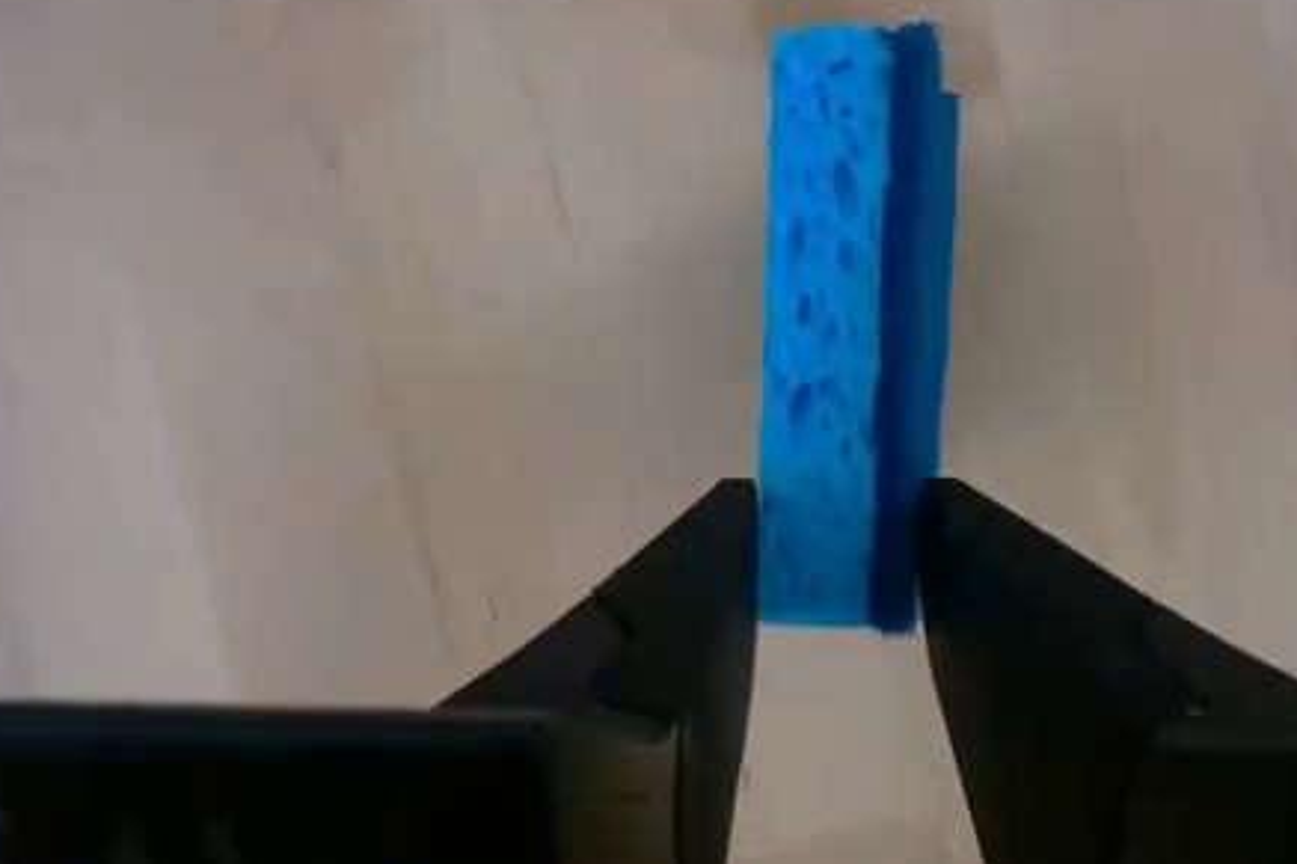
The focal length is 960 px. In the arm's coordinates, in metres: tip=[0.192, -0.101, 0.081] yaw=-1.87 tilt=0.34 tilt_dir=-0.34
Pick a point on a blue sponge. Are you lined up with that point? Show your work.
Blue sponge: pixel (850, 301)
Spot straight below the gripper: (811, 526)
Gap right in the image ≈ 0.003 m
Gap up in the image ≈ 0.025 m
Image right, in the arm's axes = (cos(yaw), sin(yaw)) = (cos(-1.87), sin(-1.87)) = (-0.295, -0.956)
Image up, in the arm's axes = (-sin(yaw), cos(yaw)) = (0.956, -0.295)
Move = gap right · image right + gap up · image up = 0.003 · (-0.295, -0.956) + 0.025 · (0.956, -0.295) = (0.023, -0.010) m
Target = tip + move = (0.192, -0.101) + (0.023, -0.010) = (0.215, -0.111) m
Length of the move = √(0.023² + (-0.010)²) = 0.025 m
Lined up (within 0.02 m)? 0.025 ≥ 0.02, so no
